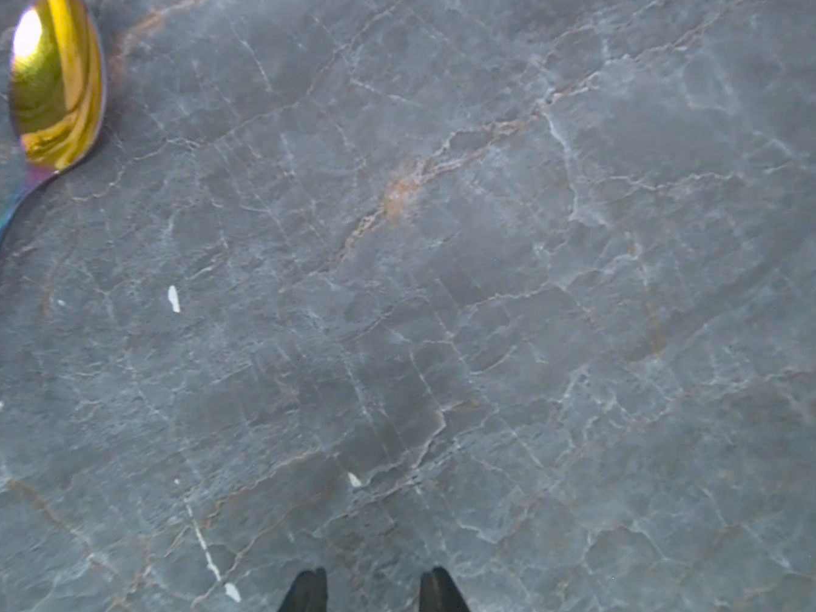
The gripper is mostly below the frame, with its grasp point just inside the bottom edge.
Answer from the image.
- How far are you from the spoon seen at (58, 59)? Measure from the fingertips. Tell me briefly.
- Close to 0.176 m.
